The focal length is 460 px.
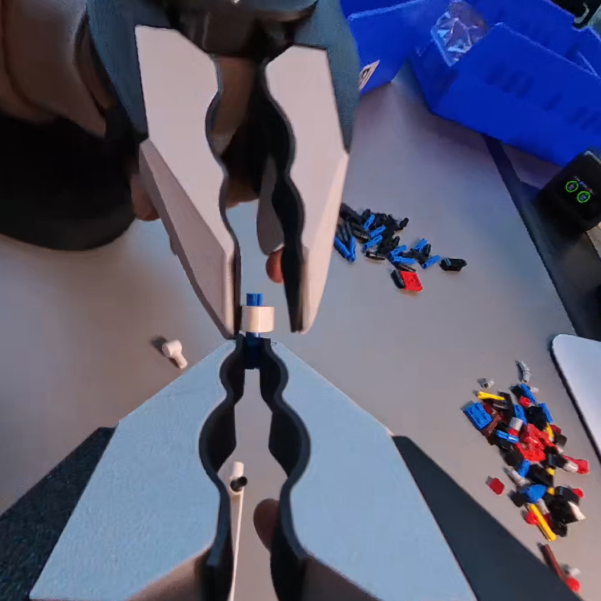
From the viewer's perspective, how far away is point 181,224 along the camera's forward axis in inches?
5.72

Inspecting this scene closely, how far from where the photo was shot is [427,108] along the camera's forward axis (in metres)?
0.63

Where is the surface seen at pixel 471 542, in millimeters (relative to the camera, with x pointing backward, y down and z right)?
(-69, 38, 27)

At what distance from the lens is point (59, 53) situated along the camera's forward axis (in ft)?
0.78

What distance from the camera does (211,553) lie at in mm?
63

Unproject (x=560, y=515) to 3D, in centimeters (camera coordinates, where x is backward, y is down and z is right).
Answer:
(-29.4, 14.1, 16.7)

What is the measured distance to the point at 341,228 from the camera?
0.38 m

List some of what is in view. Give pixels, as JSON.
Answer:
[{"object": "blue pin", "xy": [252, 353]}]

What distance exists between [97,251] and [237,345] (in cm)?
17.6

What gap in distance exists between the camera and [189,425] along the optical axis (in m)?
0.09

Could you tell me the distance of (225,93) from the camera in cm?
19.6

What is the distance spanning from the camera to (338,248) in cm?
36.9
